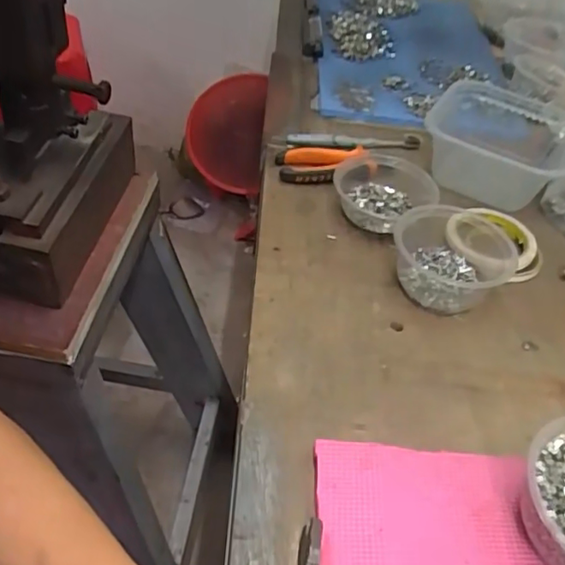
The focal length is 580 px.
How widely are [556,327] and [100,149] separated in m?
0.530

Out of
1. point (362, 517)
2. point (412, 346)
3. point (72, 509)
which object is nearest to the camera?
point (72, 509)

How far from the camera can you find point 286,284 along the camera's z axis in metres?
0.571

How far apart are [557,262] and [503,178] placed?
111 millimetres

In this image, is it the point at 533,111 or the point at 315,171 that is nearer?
the point at 315,171

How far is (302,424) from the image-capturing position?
46.1cm

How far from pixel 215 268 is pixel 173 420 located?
0.473 m

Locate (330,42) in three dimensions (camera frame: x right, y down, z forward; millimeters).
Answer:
(79, -390, 936)

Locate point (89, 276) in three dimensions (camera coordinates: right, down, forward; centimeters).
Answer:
(-20.2, -0.7, 60.3)

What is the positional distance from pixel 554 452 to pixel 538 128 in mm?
524

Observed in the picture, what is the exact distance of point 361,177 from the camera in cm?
66.9

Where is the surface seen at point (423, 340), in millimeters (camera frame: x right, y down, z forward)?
(131, 54, 536)

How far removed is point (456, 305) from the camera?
22.08 inches

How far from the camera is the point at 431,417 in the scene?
47.8 cm

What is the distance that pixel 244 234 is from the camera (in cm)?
158.8

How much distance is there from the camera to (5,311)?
21.58 inches

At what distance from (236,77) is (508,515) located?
1.420 m

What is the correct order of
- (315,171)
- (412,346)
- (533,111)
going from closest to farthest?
(412,346)
(315,171)
(533,111)

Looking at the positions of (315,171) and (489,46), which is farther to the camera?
(489,46)

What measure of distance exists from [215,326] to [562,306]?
959 mm

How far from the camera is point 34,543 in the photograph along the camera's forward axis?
0.344 metres

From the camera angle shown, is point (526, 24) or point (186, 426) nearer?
point (526, 24)

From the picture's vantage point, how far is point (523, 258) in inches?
24.31
